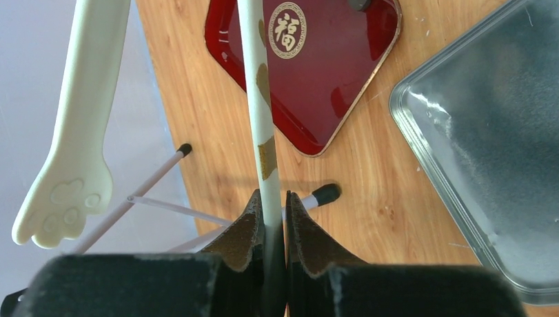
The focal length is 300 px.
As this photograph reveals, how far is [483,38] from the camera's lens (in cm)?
19.6

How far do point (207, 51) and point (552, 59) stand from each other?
0.387m

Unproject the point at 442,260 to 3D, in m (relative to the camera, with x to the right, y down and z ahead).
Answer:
(0.141, 0.088, 0.254)

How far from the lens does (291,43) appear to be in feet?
1.031

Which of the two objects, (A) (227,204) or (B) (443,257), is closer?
(B) (443,257)

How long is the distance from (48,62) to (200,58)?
25.1 cm

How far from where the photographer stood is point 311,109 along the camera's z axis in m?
0.317

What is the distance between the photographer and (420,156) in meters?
0.243

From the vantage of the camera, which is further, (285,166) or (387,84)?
(285,166)

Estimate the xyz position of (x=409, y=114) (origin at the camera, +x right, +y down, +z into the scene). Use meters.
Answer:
(0.107, -0.036, 0.243)

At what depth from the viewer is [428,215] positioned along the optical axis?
25.4 cm

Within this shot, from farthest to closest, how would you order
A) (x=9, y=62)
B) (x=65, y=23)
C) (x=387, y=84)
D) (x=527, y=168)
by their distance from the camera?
(x=65, y=23) → (x=9, y=62) → (x=387, y=84) → (x=527, y=168)

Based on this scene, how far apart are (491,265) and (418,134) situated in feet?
0.376

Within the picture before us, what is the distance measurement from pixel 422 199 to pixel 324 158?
0.106m

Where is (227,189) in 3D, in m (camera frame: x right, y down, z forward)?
(-0.085, 0.050, 0.484)

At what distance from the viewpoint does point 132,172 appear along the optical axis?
54.8cm

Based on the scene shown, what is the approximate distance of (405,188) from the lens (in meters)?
0.263

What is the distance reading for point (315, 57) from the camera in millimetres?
298

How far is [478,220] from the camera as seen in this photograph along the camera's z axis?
0.736ft

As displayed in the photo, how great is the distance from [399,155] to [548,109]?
104 millimetres

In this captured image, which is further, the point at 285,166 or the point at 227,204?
the point at 227,204

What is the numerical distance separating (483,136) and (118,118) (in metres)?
0.549

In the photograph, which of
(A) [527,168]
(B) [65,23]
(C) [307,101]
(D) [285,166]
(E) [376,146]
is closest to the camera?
(A) [527,168]
